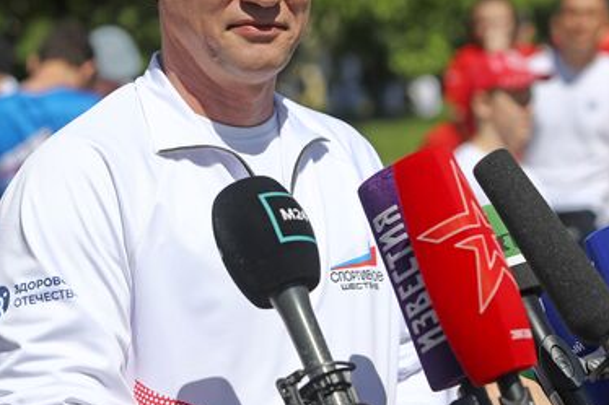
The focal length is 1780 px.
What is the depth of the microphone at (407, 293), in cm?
259.8
